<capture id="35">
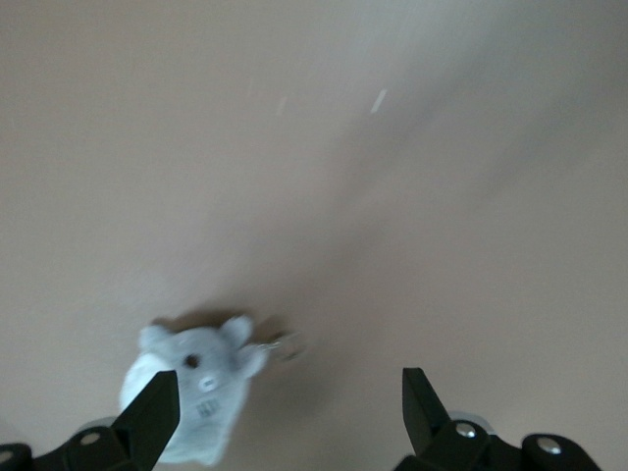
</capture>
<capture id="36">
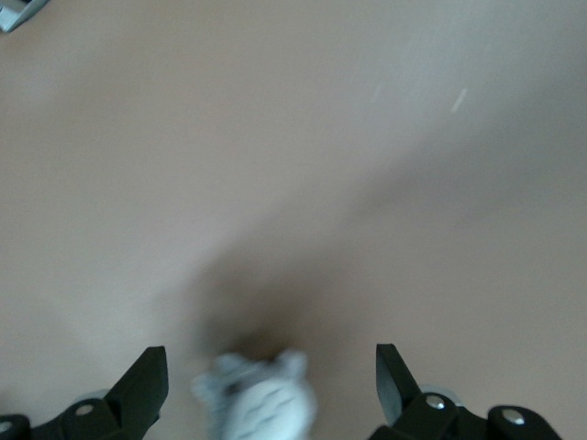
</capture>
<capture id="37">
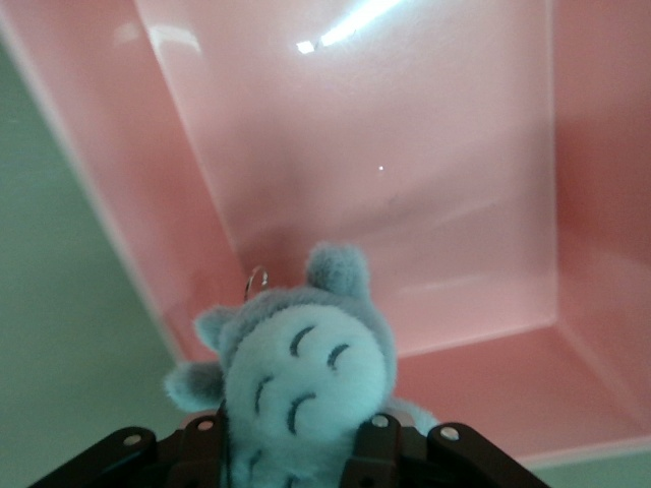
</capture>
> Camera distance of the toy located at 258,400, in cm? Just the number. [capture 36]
26.6
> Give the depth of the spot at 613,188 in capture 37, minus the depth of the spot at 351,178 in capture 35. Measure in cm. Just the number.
-7.2
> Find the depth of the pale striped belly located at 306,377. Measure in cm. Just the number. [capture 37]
11.2
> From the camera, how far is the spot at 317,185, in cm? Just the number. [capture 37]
25.5
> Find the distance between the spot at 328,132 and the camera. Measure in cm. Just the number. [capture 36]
30.7
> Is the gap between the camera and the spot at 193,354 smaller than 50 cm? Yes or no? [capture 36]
yes
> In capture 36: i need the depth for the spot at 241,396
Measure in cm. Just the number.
26.7
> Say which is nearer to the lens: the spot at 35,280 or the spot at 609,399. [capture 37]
spot at 609,399
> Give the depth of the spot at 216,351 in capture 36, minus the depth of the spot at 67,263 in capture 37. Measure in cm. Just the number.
6.9
